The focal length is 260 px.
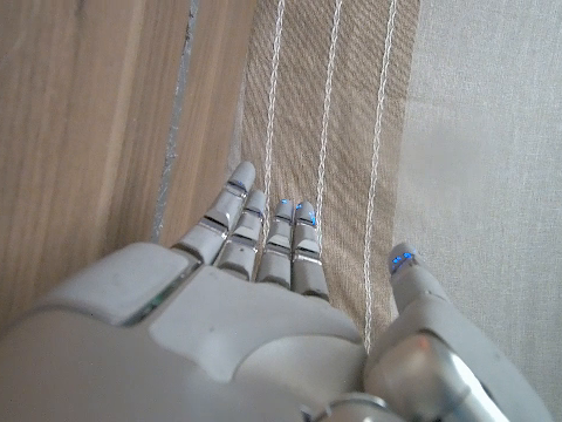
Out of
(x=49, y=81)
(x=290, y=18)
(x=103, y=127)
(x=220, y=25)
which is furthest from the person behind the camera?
(x=290, y=18)

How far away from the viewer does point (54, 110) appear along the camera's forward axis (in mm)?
125

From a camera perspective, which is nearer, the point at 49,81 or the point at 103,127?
the point at 49,81

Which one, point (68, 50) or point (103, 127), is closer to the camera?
point (68, 50)

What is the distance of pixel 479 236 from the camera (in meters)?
0.525

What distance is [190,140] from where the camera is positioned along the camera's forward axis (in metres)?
0.293

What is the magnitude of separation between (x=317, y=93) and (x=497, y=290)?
1.769ft

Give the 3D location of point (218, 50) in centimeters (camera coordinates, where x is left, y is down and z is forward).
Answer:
(7.5, -17.9, 33.1)

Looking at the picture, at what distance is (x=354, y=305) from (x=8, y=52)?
0.546 meters

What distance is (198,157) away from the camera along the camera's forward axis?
1.079 ft

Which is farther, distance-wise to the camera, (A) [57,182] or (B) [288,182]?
(B) [288,182]

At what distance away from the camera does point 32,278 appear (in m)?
0.129

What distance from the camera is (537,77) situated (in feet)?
1.668

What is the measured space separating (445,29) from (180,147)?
1.806ft

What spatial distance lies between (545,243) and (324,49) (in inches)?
23.44

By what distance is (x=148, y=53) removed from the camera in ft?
0.616

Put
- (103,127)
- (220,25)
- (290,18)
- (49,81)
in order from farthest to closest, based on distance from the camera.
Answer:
(290,18)
(220,25)
(103,127)
(49,81)

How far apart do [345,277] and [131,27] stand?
479 millimetres

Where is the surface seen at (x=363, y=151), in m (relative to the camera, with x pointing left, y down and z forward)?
(-0.165, -0.108, 0.513)

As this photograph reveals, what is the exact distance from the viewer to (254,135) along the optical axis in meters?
0.510

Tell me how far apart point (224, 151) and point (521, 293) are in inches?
26.56

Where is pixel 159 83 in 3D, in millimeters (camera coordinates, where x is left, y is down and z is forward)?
(91, -89, 209)

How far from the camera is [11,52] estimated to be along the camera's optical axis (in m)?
0.104
